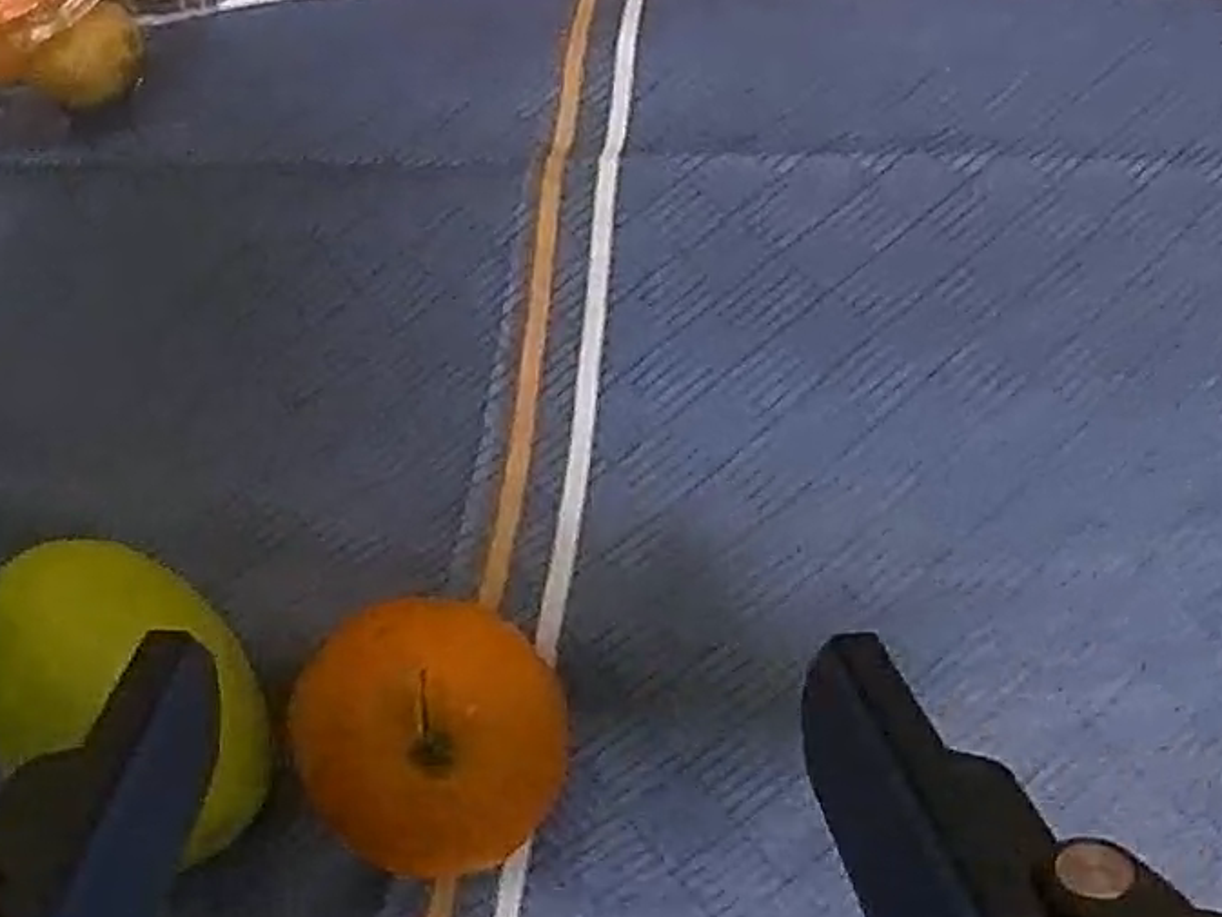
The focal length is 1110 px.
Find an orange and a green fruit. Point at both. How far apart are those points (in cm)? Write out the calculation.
Orange: pixel (431, 719), depth ≈ 13.1 cm
Green fruit: pixel (57, 629), depth ≈ 14.0 cm
Offset in the image plane ≈ 5.2 cm
Depth offset = 14.0 − 13.1 = 0.9 cm
Straight-line distance = √(offset in the image plane² + depth offset²) = √(5.2² + 0.9²) = 5.3 cm
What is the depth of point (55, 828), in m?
0.079
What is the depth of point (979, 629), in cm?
14.4
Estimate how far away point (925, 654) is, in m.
0.145
